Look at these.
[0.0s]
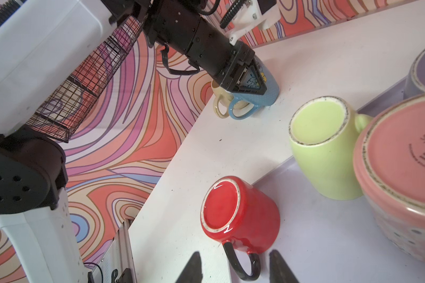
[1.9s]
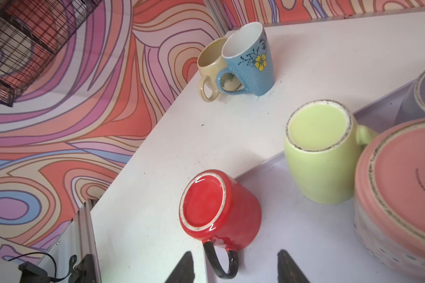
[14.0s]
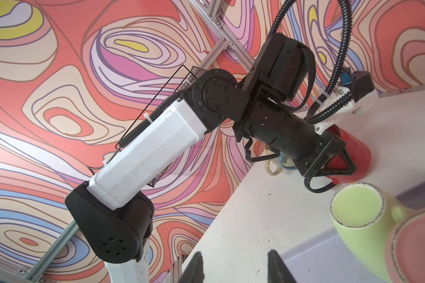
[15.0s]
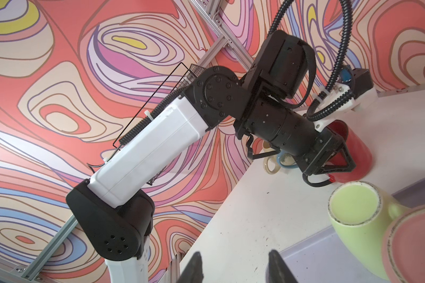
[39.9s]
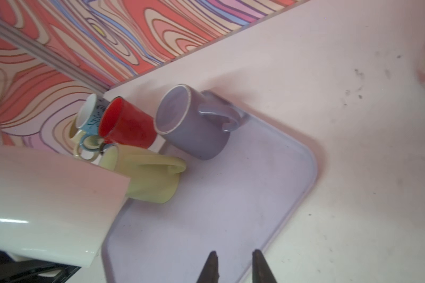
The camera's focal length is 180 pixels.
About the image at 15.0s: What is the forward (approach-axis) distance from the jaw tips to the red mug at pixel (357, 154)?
Approx. 0.214 metres.

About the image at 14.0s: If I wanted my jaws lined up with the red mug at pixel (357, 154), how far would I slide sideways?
Right by 0.216 metres.

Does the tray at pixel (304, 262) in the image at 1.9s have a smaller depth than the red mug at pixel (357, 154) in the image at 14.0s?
Yes.

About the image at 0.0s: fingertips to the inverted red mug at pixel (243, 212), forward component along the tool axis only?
Approx. 0.099 metres.

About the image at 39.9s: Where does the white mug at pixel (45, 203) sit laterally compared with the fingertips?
Left by 0.137 metres.

